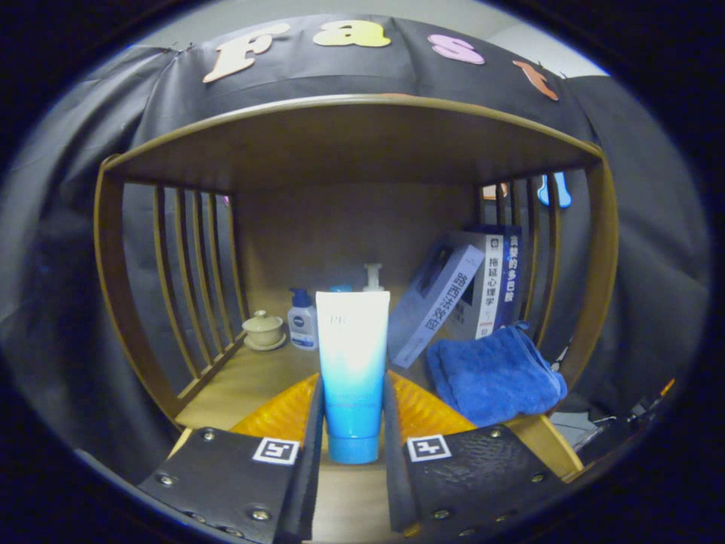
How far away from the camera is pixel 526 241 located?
1.102 feet

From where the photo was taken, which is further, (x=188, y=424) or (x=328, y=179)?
(x=328, y=179)

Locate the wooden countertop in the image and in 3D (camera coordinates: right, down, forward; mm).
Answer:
(244, 381), at (-200, 213, 346)

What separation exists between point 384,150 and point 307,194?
0.249 metres

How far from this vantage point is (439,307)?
361 mm

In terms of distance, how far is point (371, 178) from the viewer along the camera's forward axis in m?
0.451

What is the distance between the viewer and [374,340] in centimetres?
11.4

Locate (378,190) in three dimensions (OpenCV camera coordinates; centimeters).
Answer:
(3.5, -19.5, 49.2)

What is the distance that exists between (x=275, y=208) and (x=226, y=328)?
0.308m

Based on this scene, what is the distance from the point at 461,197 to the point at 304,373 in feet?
1.692

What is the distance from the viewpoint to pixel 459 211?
1.645 ft

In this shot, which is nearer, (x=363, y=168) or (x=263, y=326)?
(x=363, y=168)

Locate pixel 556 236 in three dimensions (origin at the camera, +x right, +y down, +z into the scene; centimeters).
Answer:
(26.9, -6.0, 26.0)

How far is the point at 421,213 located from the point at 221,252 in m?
0.445

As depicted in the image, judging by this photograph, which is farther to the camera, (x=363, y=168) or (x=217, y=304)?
(x=217, y=304)

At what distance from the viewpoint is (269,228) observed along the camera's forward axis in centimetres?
50.3

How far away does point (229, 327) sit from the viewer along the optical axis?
453mm

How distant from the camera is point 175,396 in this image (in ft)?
0.775
